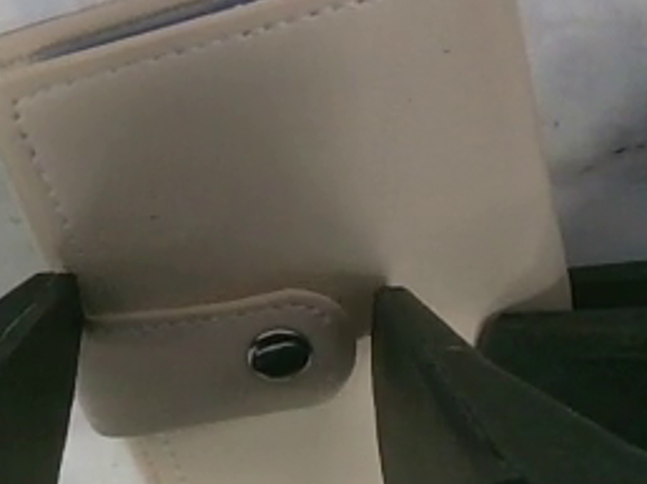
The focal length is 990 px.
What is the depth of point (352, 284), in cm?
14.7
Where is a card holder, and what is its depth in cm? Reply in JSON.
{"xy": [264, 139], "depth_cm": 13.4}
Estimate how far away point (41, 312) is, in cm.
12.7
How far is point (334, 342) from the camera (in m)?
0.15
